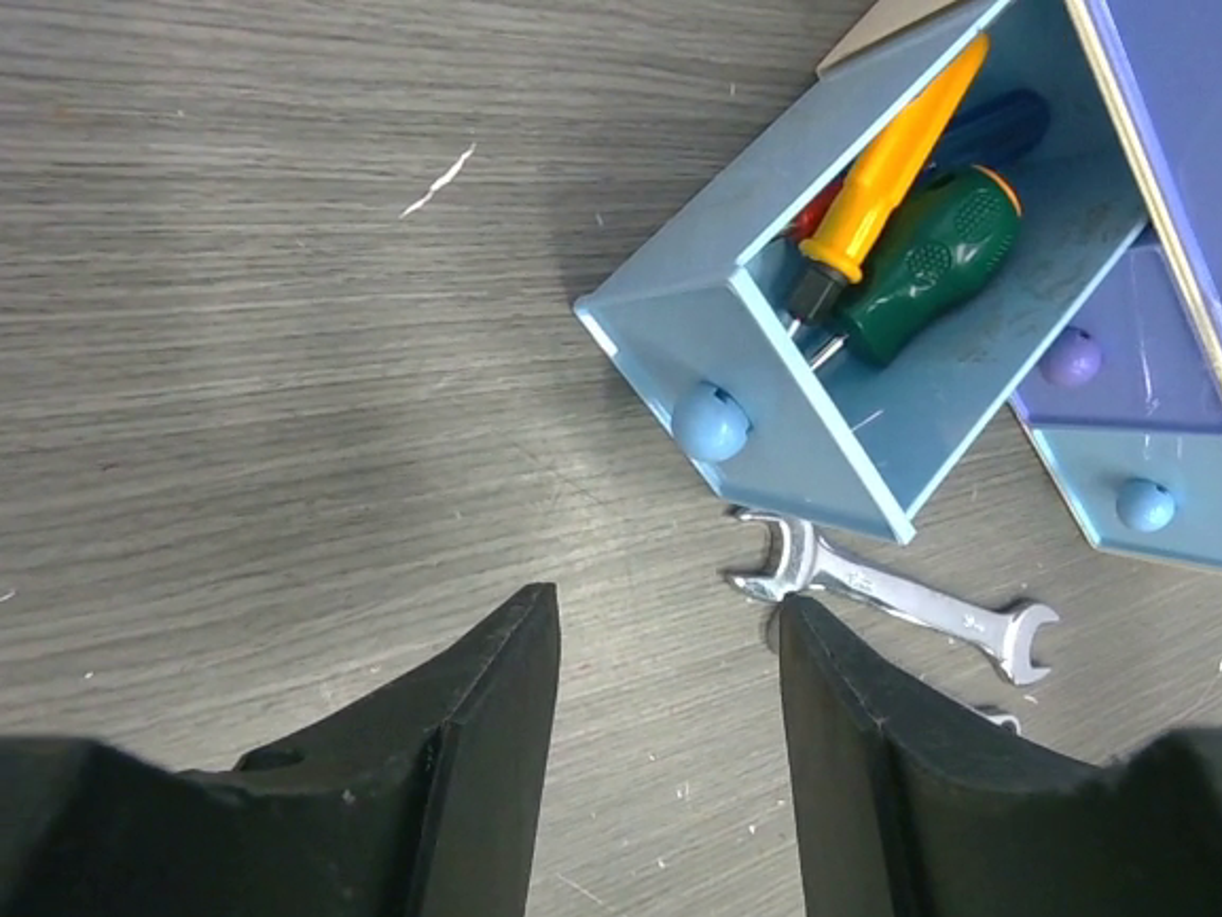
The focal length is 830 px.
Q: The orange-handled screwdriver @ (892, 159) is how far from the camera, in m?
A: 0.217 metres.
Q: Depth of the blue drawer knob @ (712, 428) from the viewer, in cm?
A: 19.3 centimetres.
